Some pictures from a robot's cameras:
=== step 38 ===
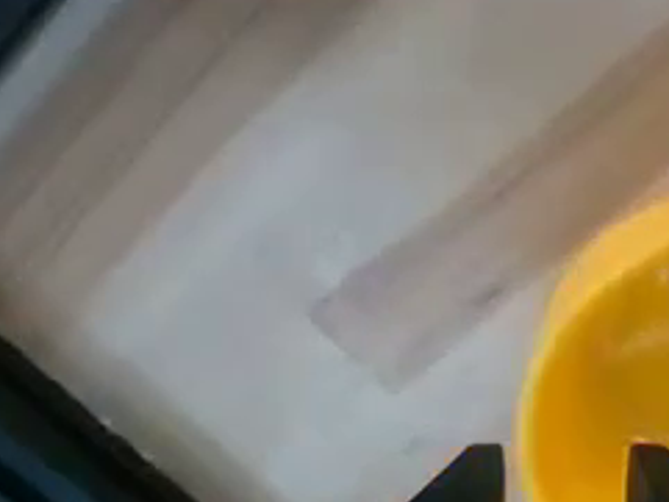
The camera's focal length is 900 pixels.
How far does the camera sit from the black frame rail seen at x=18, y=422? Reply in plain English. Looking through the camera, the black frame rail seen at x=18, y=422 is about 185 millimeters away.
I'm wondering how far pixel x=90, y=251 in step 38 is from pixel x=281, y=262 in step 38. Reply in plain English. The 3D distance between pixel x=281, y=262 in step 38 and pixel x=90, y=251 in step 38 comes to 38 millimeters.
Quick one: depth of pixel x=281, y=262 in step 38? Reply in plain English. The z-distance from the camera to pixel x=281, y=262 in step 38 is 180 millimeters.
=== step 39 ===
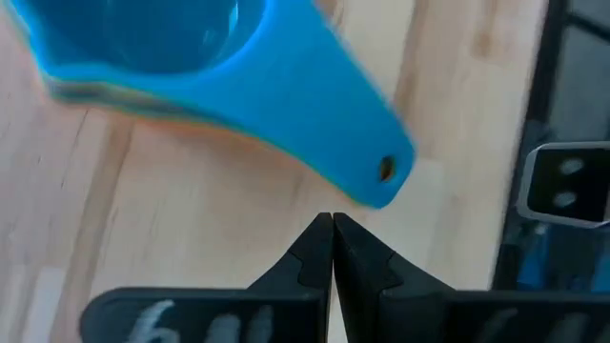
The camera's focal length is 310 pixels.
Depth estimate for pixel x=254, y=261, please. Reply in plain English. The distance between the camera and pixel x=254, y=261 comes out to 151 millimeters.
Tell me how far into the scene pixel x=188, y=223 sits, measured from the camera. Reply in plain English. The camera is separated from pixel x=188, y=223 by 142 millimeters.
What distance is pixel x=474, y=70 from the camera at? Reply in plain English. The camera sees pixel x=474, y=70 at a depth of 187 millimeters.
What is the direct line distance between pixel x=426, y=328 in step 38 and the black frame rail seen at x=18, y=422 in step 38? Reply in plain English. Taking depth into account, pixel x=426, y=328 in step 38 and the black frame rail seen at x=18, y=422 in step 38 are 81 millimeters apart.
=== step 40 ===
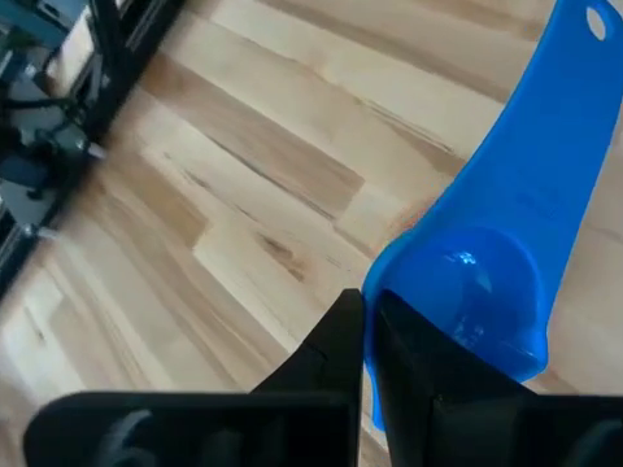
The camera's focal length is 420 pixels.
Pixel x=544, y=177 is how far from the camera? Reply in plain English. The distance from the camera to pixel x=544, y=177 is 125 millimeters.
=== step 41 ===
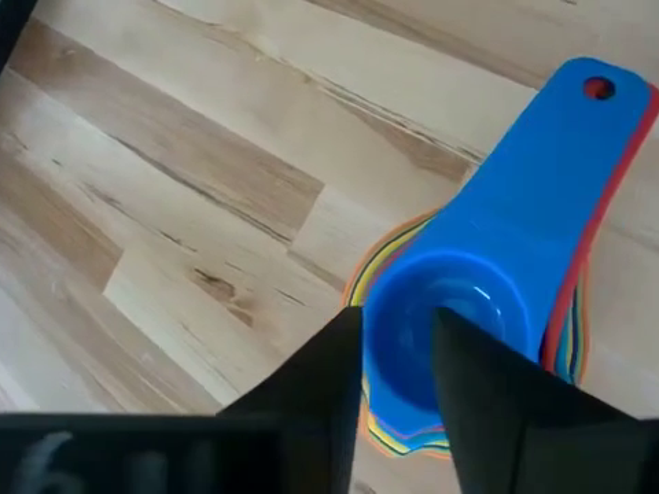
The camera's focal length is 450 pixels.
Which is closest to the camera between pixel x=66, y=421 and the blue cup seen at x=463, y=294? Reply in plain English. For pixel x=66, y=421 versus the blue cup seen at x=463, y=294, closer to the camera is pixel x=66, y=421.
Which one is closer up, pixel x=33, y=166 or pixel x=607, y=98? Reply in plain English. In the depth comparison of pixel x=33, y=166 and pixel x=607, y=98, the closer one is pixel x=607, y=98.
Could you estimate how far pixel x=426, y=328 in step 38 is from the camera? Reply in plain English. The distance from the camera to pixel x=426, y=328 in step 38 is 178 millimeters.
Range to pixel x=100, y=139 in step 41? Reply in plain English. The scene depth at pixel x=100, y=139 in step 41 is 319 millimeters.
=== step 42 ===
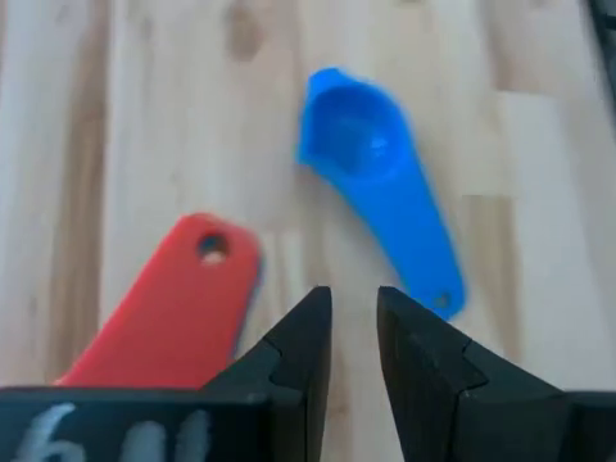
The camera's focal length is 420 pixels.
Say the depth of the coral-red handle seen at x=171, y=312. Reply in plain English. Measured from the camera, the coral-red handle seen at x=171, y=312 is 118 millimeters away.
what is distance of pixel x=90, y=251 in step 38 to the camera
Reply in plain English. The camera sees pixel x=90, y=251 in step 38 at a depth of 188 millimeters.
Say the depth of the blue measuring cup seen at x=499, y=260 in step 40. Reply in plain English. The picture puts the blue measuring cup seen at x=499, y=260 in step 40 at a depth of 123 millimeters.
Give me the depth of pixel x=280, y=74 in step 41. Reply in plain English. Seen from the camera, pixel x=280, y=74 in step 41 lies at a depth of 264 millimeters.
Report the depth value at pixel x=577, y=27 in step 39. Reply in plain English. The picture puts pixel x=577, y=27 in step 39 at a depth of 207 millimeters.
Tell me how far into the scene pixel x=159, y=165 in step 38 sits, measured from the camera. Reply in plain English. The range from the camera to pixel x=159, y=165 in step 38 is 180 millimeters.
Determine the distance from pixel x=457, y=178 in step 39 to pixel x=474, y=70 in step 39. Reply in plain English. Going straight from pixel x=457, y=178 in step 39 to pixel x=474, y=70 in step 39 covers 67 millimeters.
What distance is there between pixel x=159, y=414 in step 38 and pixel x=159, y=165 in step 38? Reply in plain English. Straight-line distance, pixel x=159, y=414 in step 38 to pixel x=159, y=165 in step 38: 54 millimeters.
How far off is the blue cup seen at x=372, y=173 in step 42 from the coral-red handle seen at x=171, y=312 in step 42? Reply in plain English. In the real scene, the coral-red handle seen at x=171, y=312 in step 42 and the blue cup seen at x=372, y=173 in step 42 are separated by 118 millimeters, point to point.
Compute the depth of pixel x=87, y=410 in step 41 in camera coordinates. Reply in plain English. Pixel x=87, y=410 in step 41 lies at roughly 287 millimeters from the camera.
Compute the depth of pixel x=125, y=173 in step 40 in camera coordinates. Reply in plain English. The z-distance from the camera to pixel x=125, y=173 in step 40 is 443 millimeters.
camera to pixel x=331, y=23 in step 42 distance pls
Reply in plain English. Judging by eye, pixel x=331, y=23 in step 42 is 239 millimeters from the camera.
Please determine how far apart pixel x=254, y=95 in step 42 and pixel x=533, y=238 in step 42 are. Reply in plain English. distance from pixel x=254, y=95 in step 42 to pixel x=533, y=238 in step 42 is roughly 174 millimeters
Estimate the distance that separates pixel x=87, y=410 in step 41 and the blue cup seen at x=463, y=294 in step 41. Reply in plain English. Measured in 3D, the distance from pixel x=87, y=410 in step 41 to the blue cup seen at x=463, y=294 in step 41 is 258 millimeters.
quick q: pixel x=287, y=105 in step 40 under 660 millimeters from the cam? Yes
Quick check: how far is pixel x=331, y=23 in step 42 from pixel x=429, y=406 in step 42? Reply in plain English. The straight-line distance between pixel x=331, y=23 in step 42 and pixel x=429, y=406 in step 42 is 226 millimeters.
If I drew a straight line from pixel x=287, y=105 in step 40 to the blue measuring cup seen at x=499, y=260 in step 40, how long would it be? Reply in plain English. The 3D distance between pixel x=287, y=105 in step 40 and the blue measuring cup seen at x=499, y=260 in step 40 comes to 270 millimeters.
